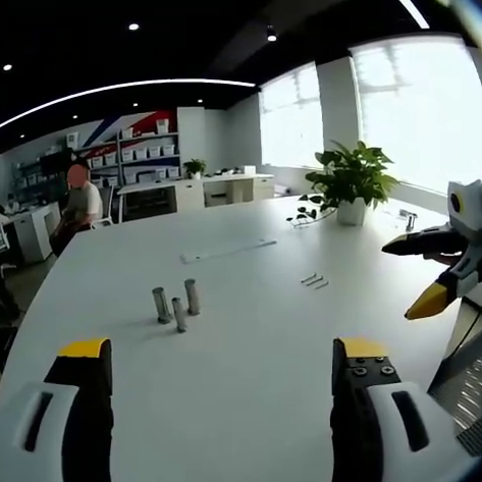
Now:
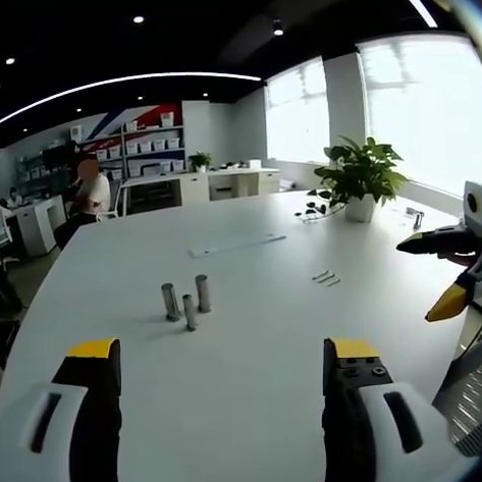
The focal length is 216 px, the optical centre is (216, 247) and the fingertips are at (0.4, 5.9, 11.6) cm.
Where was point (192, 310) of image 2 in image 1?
[182, 313]
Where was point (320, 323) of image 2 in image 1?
[311, 325]
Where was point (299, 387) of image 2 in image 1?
[293, 389]
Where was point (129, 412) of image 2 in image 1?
[123, 412]
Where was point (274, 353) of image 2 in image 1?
[263, 353]
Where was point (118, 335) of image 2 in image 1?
[109, 336]
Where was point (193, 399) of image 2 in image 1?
[182, 398]
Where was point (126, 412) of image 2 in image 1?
[118, 412]
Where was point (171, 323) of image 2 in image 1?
[162, 325]
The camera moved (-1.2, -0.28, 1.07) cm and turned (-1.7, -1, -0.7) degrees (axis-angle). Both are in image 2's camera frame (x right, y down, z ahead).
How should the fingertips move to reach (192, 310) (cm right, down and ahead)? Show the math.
Same point in image 1: (182, 313)
Lens distortion: small
With the camera's turn undone = (182, 313) rotated by (1.7, 1, 0.7) degrees = (185, 306)
Shift in x = 185 − 192 = -7 px, too small to triangulate
Depth by eye ≈ 31.4 cm
Right of the camera ≈ -3.6 cm
Down from the camera ≈ 9.5 cm
From the fingertips = (right, down, depth) − fingertips = (-3.6, 9.5, 31.4) − (0.4, 5.9, 11.6) = (-4.0, 3.6, 19.8) cm
Between the fingers? no
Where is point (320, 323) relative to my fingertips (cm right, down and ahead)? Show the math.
Same point in image 1: (311, 325)
Lens distortion: too large to triangulate
Depth by eye ≈ 30.7 cm
Right of the camera ≈ 16.9 cm
Down from the camera ≈ 12.4 cm
From the fingertips = (right, down, depth) − fingertips = (16.9, 12.4, 30.7) − (0.4, 5.9, 11.6) = (16.5, 6.5, 19.1) cm
Between the fingers? no
